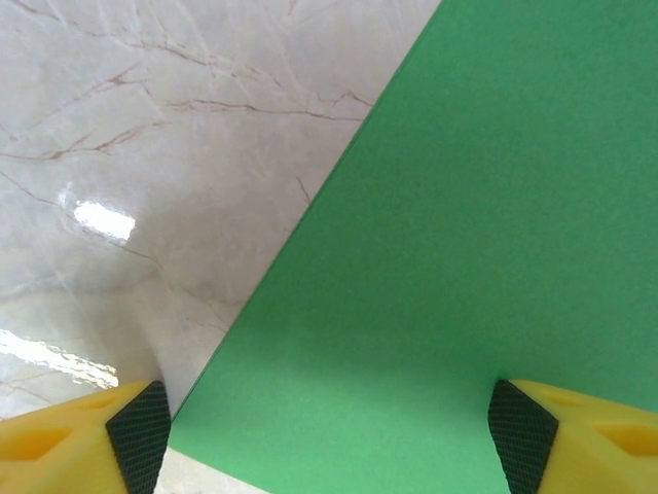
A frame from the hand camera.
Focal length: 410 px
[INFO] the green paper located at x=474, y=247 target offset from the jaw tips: 28 mm right, 38 mm up and 3 mm forward.
